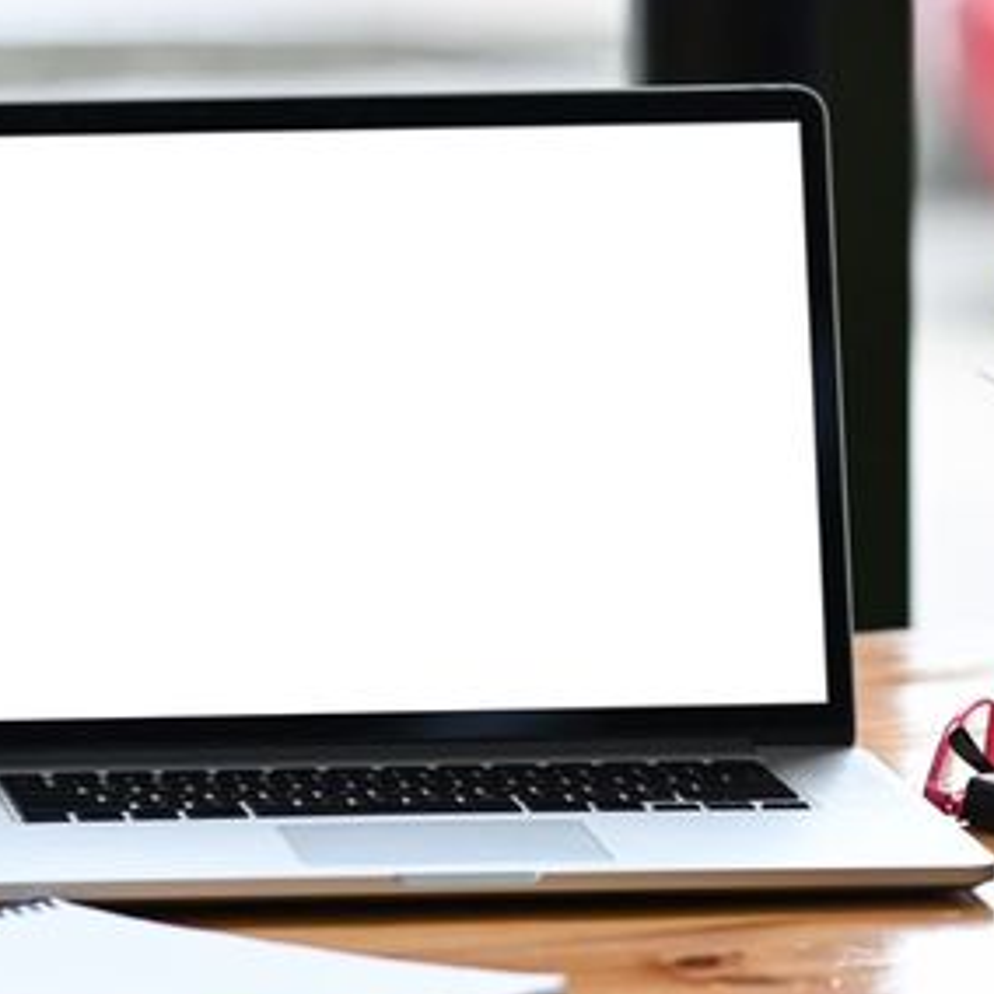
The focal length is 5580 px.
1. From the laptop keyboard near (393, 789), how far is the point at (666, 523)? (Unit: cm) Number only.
14.4
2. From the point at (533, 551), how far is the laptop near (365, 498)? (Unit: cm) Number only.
6.2
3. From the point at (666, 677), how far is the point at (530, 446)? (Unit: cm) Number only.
9.5
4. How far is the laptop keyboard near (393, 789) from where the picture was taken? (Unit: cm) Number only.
189.4
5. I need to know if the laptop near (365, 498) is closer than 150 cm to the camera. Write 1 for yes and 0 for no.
0
